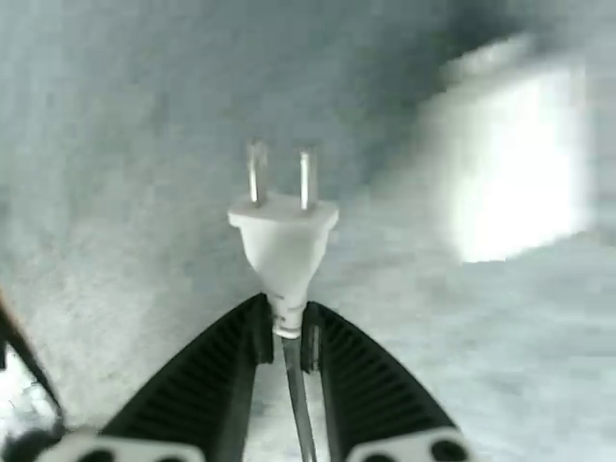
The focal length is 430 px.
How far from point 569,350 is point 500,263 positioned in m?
0.048

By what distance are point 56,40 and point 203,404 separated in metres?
0.099

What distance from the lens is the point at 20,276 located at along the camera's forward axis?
0.142 metres

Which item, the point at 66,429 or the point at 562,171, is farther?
the point at 66,429

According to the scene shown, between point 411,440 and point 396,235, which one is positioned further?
point 396,235

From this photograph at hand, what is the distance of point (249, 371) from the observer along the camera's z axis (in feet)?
0.356

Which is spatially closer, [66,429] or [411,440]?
[411,440]

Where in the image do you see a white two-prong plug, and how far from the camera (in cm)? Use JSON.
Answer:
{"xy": [281, 236], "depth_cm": 10.9}

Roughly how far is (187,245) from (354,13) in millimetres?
84

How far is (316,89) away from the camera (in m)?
0.120

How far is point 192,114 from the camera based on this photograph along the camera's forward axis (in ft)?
0.399

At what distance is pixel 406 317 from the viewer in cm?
15.1

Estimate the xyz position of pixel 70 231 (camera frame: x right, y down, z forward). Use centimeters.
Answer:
(-7.8, 0.0, 13.6)

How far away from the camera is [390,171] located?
0.428 ft

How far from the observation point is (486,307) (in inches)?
5.93

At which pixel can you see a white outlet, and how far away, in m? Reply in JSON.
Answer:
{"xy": [510, 144], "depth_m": 0.126}

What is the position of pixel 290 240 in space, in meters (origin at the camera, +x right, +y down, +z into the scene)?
(-0.007, 0.002, 0.110)

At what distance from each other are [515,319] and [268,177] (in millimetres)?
99

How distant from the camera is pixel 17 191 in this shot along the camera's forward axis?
13.0cm
